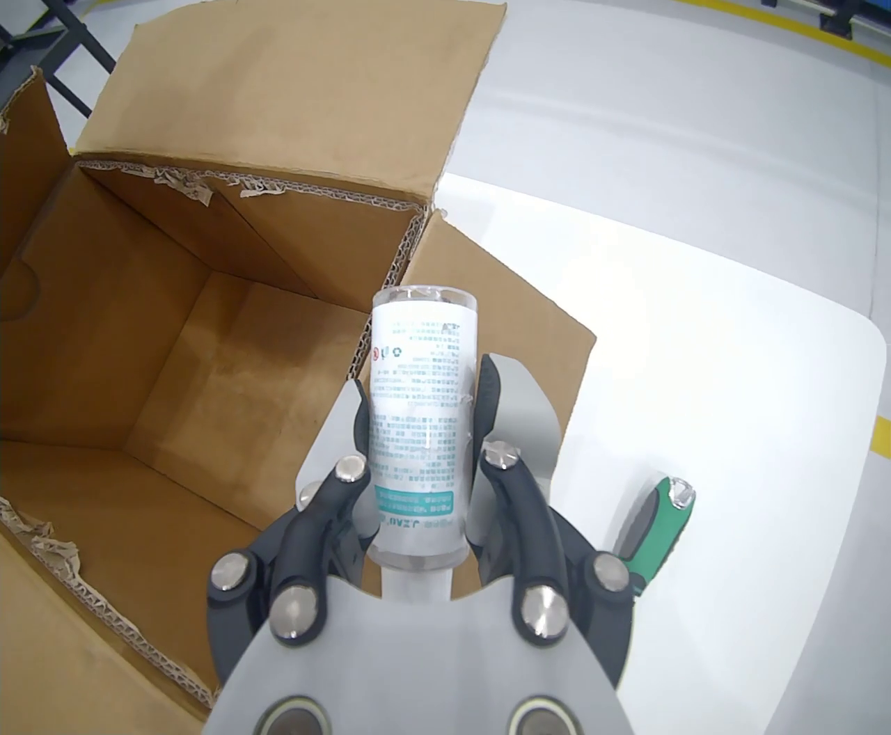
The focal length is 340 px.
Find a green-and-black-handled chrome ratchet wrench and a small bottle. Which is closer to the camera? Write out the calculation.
Green-and-black-handled chrome ratchet wrench: pixel (654, 532), depth ≈ 21.7 cm
Small bottle: pixel (422, 356), depth ≈ 10.0 cm
Depths: 10.0 < 21.7
Answer: small bottle
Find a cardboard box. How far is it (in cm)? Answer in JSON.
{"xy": [193, 274], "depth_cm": 35.1}
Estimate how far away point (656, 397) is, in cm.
25.9
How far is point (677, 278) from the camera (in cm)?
27.8
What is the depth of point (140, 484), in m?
0.278
